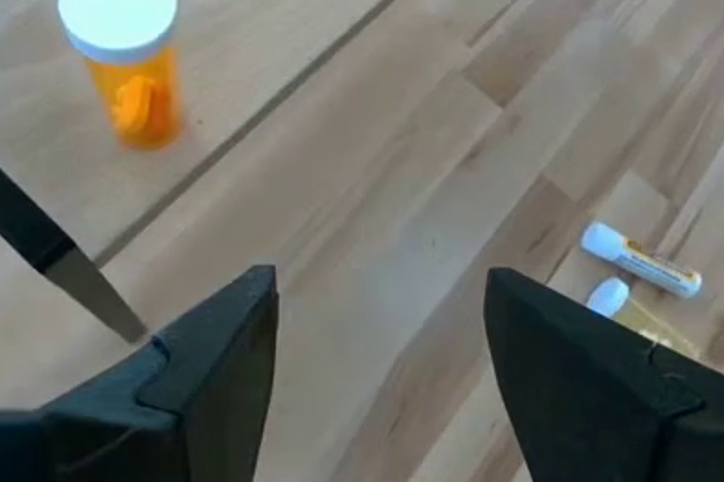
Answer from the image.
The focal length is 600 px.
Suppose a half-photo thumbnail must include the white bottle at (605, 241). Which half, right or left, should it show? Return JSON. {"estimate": "right"}
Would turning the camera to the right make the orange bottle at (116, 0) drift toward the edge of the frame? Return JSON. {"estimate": "yes"}
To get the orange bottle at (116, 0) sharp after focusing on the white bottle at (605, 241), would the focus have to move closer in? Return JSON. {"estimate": "yes"}
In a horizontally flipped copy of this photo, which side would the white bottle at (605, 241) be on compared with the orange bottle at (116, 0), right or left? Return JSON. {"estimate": "left"}
